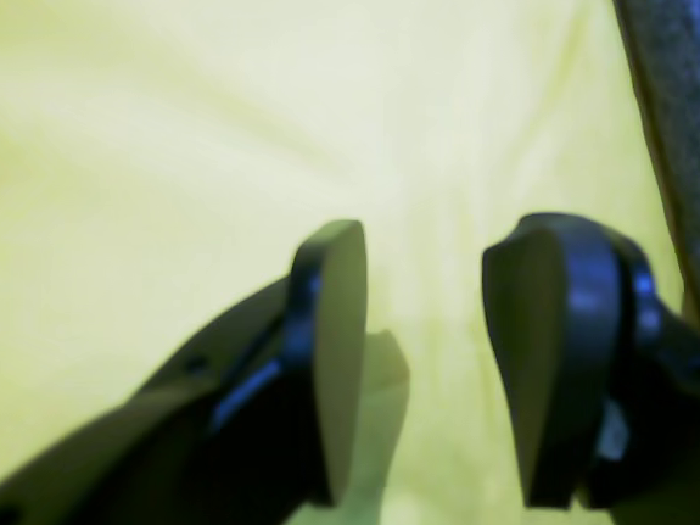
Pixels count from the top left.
Of pixel 24,78 and pixel 464,275, the camera is closer to pixel 24,78.
From the lens, pixel 610,210 is about 18.5 cm away.
The Euclidean distance from pixel 24,78 to pixel 684,472 measures 13.7 cm.
In this image, the depth of pixel 7,190 is roughly 14.0 cm.
In this image, the depth of pixel 689,352 is roughly 8.1 cm.
Of pixel 684,472 and pixel 644,160, the one with the larger depth is pixel 644,160.
The Euclidean distance from pixel 7,190 to pixel 689,352 measures 12.6 cm.
